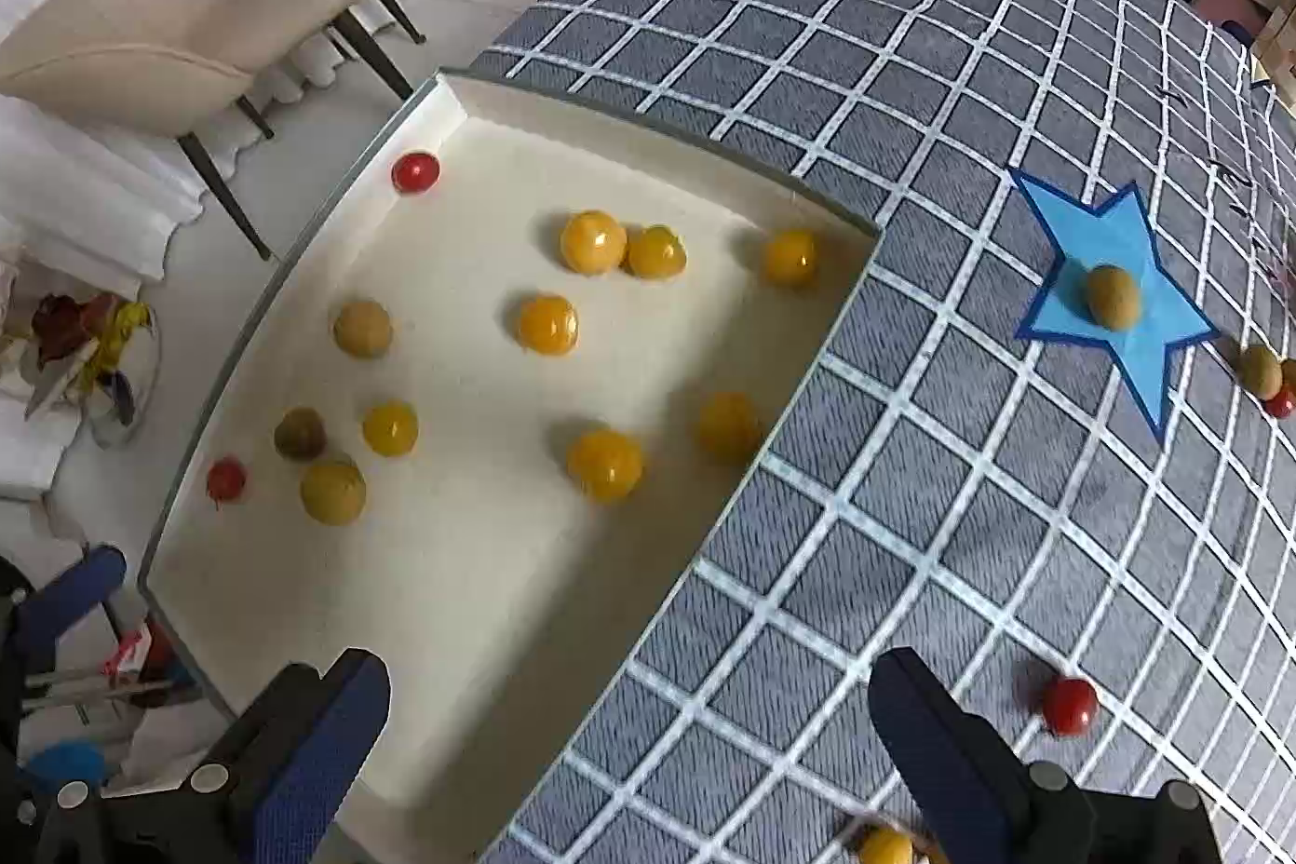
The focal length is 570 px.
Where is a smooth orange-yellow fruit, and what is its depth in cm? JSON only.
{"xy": [549, 319], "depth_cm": 18.9}
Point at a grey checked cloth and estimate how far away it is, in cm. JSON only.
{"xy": [964, 492], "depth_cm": 17.7}
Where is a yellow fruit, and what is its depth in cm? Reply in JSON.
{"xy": [591, 236], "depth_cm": 18.8}
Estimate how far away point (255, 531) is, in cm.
22.3
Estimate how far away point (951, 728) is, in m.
0.07
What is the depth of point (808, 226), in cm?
18.0
